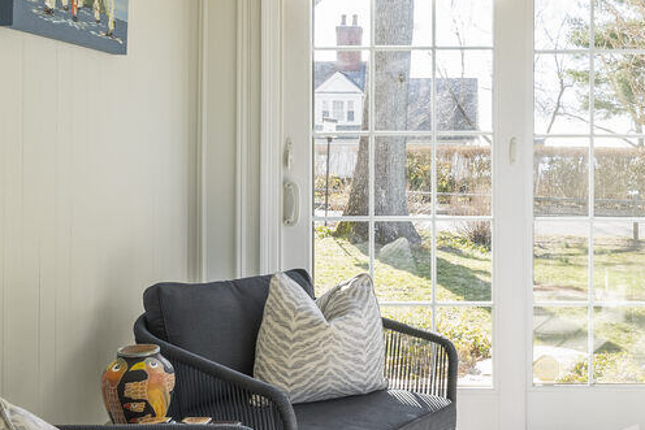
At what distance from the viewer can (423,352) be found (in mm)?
2900

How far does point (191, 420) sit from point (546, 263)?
1567mm

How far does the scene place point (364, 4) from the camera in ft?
11.5

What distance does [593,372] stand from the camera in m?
3.45

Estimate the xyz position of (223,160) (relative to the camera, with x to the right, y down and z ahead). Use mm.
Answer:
(-372, -219, 3572)

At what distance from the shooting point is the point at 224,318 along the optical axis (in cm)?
282

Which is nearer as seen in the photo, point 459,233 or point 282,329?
point 282,329

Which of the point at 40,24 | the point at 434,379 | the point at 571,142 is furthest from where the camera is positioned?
the point at 571,142

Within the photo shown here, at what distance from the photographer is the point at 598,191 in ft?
11.1

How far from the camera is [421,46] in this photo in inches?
137

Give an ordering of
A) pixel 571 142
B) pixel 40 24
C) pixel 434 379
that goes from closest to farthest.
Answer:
pixel 40 24 < pixel 434 379 < pixel 571 142

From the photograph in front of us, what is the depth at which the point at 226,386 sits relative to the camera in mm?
2553

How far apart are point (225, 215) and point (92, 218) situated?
84cm

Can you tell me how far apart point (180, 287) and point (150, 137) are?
26.0 inches

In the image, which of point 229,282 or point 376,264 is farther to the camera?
point 376,264

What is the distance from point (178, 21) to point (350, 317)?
1387mm

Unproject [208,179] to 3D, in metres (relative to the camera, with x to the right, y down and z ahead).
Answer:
(-0.42, -0.14, 3.58)

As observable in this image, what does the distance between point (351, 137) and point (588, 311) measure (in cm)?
118

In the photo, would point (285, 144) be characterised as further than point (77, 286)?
Yes

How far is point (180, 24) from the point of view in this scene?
3.46 metres

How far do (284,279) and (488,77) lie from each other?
3.94 ft

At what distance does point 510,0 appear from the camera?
335cm

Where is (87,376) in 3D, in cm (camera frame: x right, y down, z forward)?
(-66, 46, 281)
